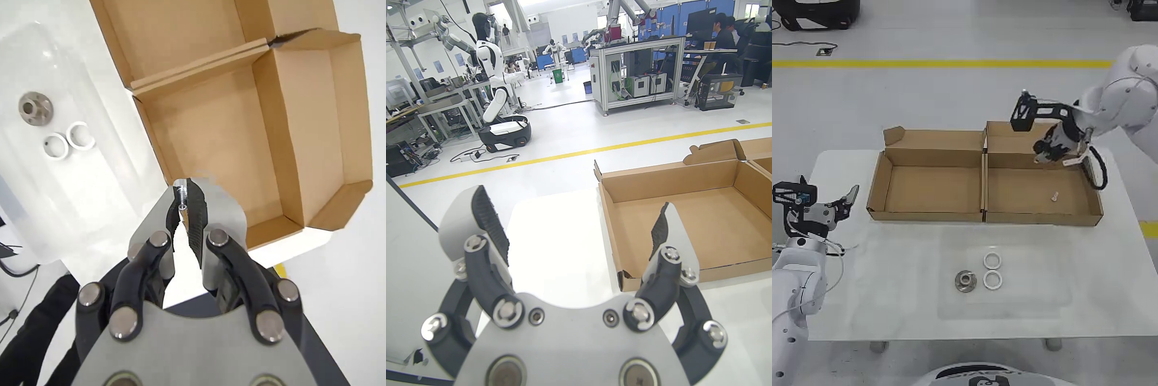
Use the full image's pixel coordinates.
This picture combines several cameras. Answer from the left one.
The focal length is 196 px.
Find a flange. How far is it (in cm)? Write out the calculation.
Location: (34, 107)
Edge pixels: (35, 91), (35, 126)
Size in pixels = 126 - 91 = 35 px
True size ~ 5.6 cm
Distance from the camera = focal length * true size / size in pixels = 196 * 5.6 / 35 = 31.4 cm
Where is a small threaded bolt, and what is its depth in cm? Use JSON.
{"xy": [180, 186], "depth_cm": 12.9}
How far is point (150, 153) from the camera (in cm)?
36.1
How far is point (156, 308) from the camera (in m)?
0.06
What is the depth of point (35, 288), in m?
1.12
